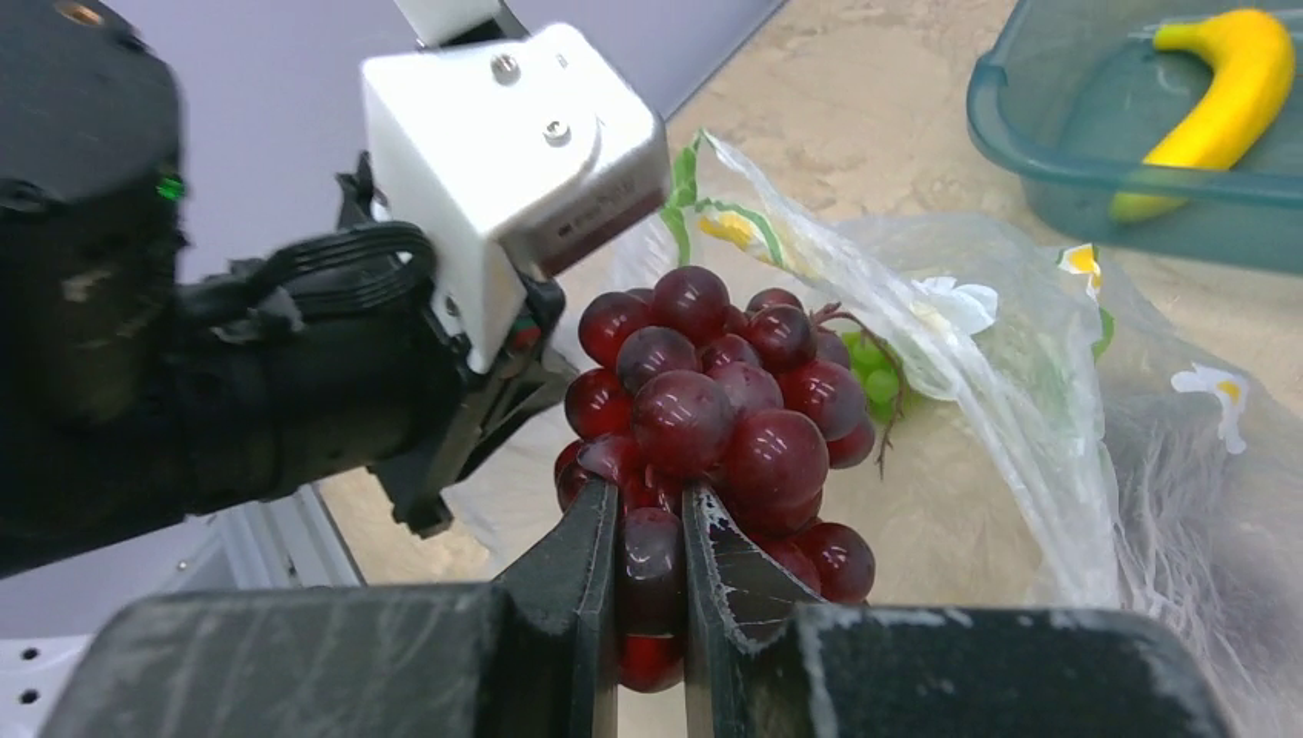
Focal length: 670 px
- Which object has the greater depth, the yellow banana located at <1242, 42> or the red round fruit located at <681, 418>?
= yellow banana
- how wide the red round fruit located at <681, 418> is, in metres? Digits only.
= 0.019
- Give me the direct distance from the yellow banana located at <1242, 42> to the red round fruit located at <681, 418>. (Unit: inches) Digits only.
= 17.7
